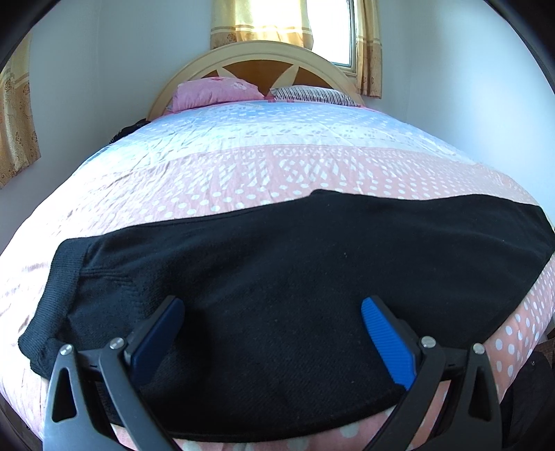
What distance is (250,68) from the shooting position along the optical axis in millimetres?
1335

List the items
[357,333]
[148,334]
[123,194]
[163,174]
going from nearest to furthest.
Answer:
[148,334] → [357,333] → [123,194] → [163,174]

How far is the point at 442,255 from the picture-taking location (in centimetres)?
12.4

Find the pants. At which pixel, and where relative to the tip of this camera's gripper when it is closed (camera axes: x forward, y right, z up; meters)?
[295,277], offset (-0.011, 0.014, 0.011)

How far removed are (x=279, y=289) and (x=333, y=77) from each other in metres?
2.037

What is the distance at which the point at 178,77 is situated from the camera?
4.168ft

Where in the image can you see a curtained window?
[277,20]

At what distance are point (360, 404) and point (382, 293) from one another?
0.215ft

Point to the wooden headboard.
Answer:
(263, 52)

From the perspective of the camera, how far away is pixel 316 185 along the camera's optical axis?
24.1cm

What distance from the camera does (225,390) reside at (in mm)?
73

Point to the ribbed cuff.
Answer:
[58, 273]

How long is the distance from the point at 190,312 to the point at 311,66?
2004mm

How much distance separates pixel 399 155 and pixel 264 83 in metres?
1.589

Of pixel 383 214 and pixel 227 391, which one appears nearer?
pixel 227 391

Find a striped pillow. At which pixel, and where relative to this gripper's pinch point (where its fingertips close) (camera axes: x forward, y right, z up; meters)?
[312, 94], offset (1.145, 0.299, 1.075)

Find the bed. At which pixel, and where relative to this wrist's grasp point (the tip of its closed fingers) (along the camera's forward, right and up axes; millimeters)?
(277, 162), offset (163, 9, 142)

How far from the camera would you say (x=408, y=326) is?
0.230ft

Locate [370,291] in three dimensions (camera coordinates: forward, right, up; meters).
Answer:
(0.111, 0.058, -0.032)

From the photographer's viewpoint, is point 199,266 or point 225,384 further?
point 199,266

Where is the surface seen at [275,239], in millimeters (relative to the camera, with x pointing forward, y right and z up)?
(143, 3, -2)

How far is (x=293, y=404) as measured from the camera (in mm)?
68

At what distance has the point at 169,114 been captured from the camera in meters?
1.127
